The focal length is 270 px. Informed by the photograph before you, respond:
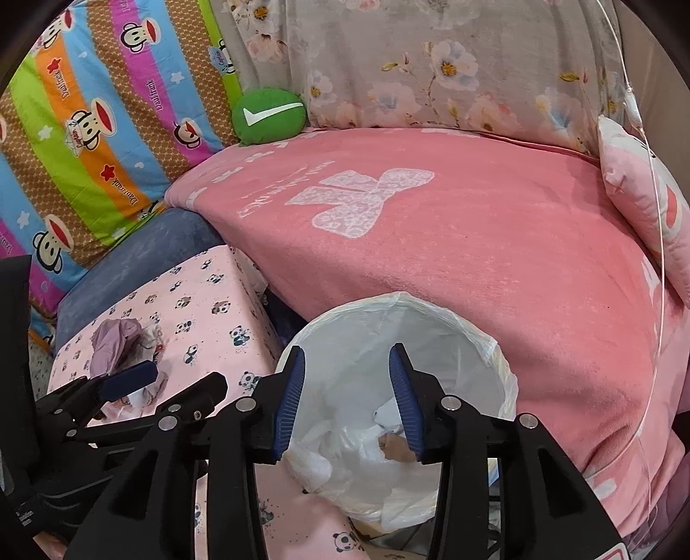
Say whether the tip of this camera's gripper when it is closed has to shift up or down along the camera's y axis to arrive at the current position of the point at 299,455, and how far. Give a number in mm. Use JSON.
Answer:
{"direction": "down", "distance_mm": 111}

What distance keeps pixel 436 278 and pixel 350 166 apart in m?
0.419

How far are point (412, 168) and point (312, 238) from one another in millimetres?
298

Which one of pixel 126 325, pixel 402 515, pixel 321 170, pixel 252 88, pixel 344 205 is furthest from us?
pixel 252 88

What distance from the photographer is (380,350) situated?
0.376 meters

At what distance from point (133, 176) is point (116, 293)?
20.31 inches

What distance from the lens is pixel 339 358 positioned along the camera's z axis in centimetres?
36.8

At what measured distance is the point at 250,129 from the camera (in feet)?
3.283

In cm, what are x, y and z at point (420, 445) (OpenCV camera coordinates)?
(2.2, 4.7, 6.8)

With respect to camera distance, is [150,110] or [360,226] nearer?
[360,226]

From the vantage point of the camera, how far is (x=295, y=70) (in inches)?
33.41

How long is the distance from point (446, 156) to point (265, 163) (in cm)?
55.1

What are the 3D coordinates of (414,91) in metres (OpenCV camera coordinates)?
(0.223, -0.658, 0.682)

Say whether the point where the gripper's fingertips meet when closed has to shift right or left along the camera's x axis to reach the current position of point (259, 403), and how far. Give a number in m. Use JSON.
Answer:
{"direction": "left", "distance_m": 0.030}

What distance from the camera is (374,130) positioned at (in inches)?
32.94

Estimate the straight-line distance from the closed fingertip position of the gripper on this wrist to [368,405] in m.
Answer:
0.325

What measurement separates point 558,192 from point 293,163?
26.77 inches

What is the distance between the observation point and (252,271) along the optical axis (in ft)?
2.018

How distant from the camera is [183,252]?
706 mm

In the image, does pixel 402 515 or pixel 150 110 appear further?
pixel 150 110

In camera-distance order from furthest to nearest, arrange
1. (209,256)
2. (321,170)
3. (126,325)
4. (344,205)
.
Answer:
(321,170), (209,256), (344,205), (126,325)

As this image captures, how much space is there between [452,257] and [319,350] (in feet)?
0.676

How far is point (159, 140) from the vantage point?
751 mm

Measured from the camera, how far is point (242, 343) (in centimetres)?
33.3

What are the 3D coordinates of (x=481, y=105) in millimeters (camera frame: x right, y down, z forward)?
(405, -557, 587)

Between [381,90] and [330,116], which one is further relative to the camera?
[330,116]

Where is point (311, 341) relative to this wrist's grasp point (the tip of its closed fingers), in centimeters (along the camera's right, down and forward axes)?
(-4.4, 2.4, 18.5)
